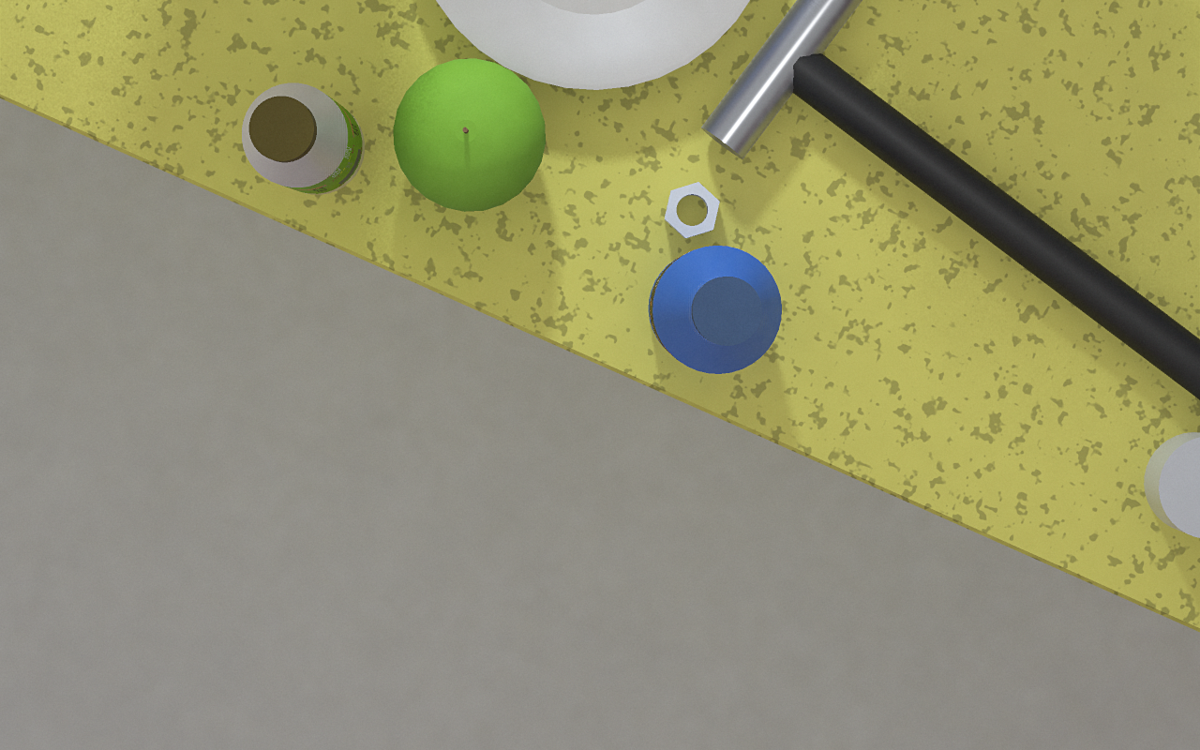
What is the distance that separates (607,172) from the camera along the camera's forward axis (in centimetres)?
135.6

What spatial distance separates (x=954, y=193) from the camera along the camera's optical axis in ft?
4.368

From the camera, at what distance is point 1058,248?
1332mm

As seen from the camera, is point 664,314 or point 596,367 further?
point 596,367

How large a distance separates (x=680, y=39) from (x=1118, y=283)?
0.256 meters

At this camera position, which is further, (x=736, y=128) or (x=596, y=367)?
(x=596, y=367)

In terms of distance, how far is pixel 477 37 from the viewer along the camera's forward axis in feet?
4.368

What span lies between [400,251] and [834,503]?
2.355 feet

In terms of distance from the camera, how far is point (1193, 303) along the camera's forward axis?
1358 millimetres

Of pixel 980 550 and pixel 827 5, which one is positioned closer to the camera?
pixel 827 5

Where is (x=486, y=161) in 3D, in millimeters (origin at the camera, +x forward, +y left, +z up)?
(1288, 56, 105)

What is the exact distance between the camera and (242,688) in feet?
6.565

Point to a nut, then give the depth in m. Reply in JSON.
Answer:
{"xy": [697, 192], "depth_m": 1.342}

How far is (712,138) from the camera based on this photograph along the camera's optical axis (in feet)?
4.433

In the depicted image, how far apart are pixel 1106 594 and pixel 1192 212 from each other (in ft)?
2.279

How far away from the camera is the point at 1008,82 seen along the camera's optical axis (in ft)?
4.442

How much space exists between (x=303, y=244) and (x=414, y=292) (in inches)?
3.65

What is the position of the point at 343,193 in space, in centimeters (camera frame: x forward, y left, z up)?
(135.6, 13.3, 9.4)
